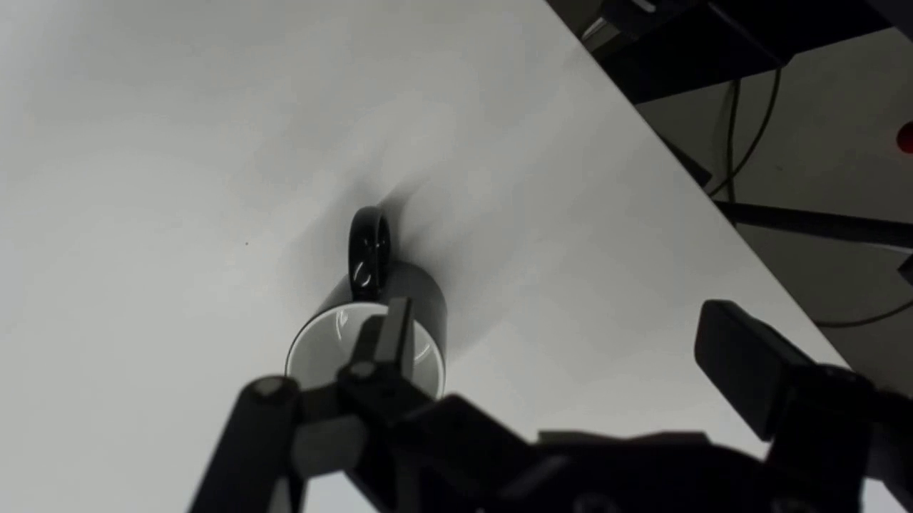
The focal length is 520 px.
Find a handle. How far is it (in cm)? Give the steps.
Location: (369, 232)
Opposite edges: (369, 206), (369, 300)
Size in the image = 300 − 206 = 94 px
Real size ≈ 4.9 cm
Distance = focal length × real size / size in the image = 520 × 4.9 / 94 = 27.1 cm
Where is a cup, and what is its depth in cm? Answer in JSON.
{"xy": [385, 278], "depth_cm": 29.4}
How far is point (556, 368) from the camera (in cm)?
37.0
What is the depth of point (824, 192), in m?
1.02
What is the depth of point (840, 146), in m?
1.01
